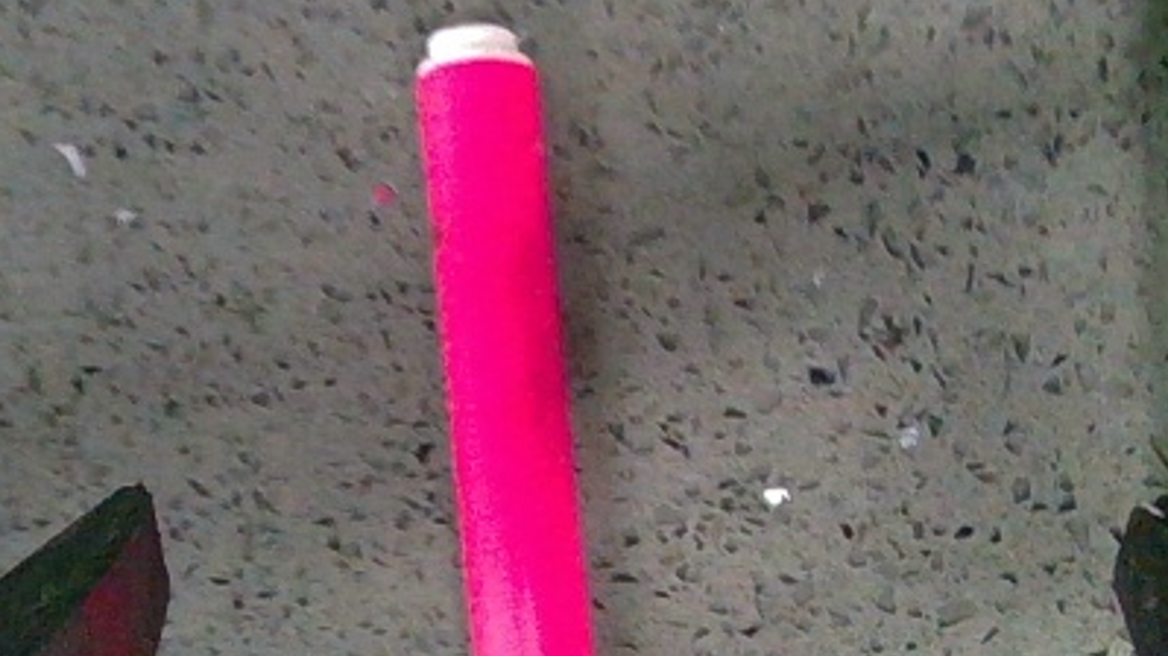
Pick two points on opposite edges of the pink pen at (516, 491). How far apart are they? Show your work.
Real size ≈ 1.4 cm
Edges: (462, 497), (575, 486)
Size in the image = √((575 − 462)² + (497 − 486)²) = 114 px
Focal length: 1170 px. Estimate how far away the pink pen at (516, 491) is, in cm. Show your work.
Depth = focal length × real size / size in the image = 1170 × 1.4 / 114 = 14.4 cm
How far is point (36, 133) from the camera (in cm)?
17.8
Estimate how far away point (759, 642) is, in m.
0.146
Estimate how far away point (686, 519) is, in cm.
14.9
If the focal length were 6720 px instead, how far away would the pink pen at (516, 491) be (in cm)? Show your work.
Depth = focal length × real size / size in the image = 6720 × 1.4 / 114 = 82.5 cm
